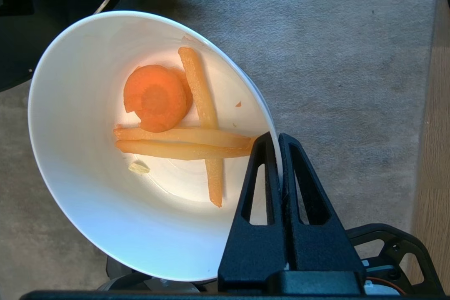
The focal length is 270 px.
[request] The tilted dish near (92, 208) lands on which side, right or left, if the image is flipped top-to-bottom?
[reply] left
[request] Does the tilted dish near (92, 208) appear somewhere other than left of the photo's centre?
[reply] no
